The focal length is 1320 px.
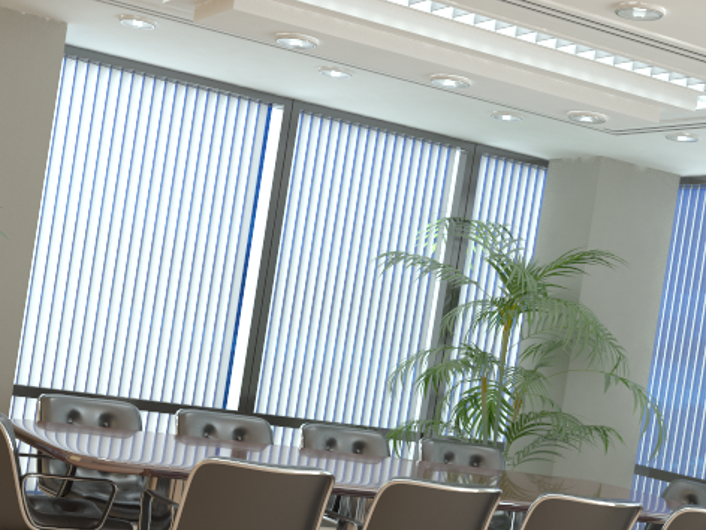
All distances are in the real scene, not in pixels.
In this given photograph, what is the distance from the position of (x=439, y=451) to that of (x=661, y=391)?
2.79m

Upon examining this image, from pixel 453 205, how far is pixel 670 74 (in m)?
3.15

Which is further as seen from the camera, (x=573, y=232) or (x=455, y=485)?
(x=573, y=232)

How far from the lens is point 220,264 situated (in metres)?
9.37

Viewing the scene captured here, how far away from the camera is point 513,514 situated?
299 inches

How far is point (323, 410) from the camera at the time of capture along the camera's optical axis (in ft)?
32.3

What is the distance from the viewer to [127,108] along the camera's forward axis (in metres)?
9.01

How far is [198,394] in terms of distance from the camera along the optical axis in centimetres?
929

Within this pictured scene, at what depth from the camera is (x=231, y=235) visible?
9.38 m

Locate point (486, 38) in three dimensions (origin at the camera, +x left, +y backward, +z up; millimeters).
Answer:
(-664, -6819, 1136)

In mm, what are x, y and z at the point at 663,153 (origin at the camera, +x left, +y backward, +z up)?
(-2178, -9649, 778)

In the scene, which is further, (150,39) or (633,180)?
(633,180)

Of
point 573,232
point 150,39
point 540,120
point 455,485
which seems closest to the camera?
point 455,485

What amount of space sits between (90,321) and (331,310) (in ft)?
6.30

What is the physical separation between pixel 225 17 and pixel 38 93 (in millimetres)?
1929

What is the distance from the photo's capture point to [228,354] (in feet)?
30.9

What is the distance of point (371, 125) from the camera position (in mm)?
9844

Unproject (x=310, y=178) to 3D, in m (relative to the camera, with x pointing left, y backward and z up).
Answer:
(0.32, -9.72, 0.63)

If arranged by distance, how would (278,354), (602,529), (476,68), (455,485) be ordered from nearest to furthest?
(455,485), (602,529), (476,68), (278,354)

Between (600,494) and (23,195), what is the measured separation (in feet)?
12.5

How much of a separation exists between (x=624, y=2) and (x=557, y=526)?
2370 millimetres

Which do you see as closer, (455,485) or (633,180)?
(455,485)

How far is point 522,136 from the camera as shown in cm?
977
